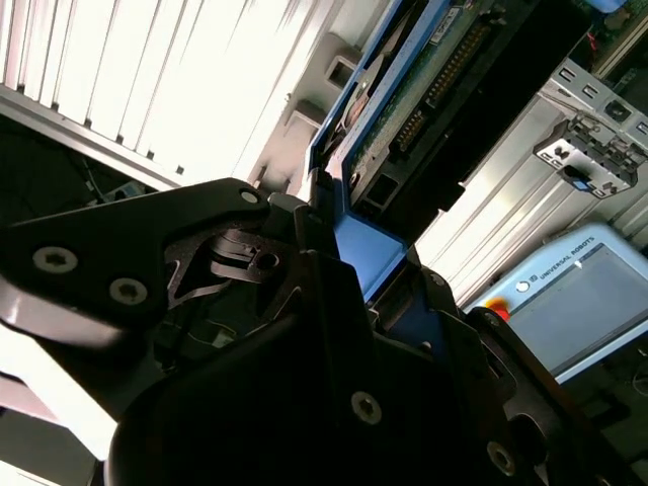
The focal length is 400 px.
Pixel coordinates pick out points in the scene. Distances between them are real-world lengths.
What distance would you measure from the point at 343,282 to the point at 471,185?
46.0 centimetres

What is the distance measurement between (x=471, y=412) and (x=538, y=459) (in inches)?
1.30

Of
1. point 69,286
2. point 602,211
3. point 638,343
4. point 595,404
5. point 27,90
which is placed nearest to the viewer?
point 69,286

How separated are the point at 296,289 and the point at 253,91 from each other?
411 millimetres

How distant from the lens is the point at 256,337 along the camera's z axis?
7.8cm

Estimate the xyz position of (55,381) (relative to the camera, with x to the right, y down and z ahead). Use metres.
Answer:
(-0.044, 0.023, 0.065)

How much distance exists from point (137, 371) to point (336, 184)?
0.10 meters

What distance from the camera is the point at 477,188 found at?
508 millimetres

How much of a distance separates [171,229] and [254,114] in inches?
16.29

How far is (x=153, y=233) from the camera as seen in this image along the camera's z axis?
8.2cm

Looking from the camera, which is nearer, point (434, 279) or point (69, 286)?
point (69, 286)

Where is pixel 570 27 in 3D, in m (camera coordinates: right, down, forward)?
(0.064, -0.055, 0.102)

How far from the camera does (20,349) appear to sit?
66 mm

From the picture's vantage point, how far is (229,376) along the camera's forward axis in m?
0.07

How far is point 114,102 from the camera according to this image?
18.42 inches

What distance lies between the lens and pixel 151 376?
0.07m

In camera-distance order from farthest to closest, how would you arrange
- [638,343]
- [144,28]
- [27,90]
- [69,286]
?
[638,343] > [27,90] > [144,28] > [69,286]

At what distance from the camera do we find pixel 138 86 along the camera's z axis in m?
0.46

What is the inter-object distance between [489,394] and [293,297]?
48mm

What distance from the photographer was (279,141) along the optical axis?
47.7 centimetres

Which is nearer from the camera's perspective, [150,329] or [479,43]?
[150,329]

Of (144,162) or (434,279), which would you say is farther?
(144,162)

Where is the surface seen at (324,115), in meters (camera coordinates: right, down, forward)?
(0.002, -0.139, 0.445)
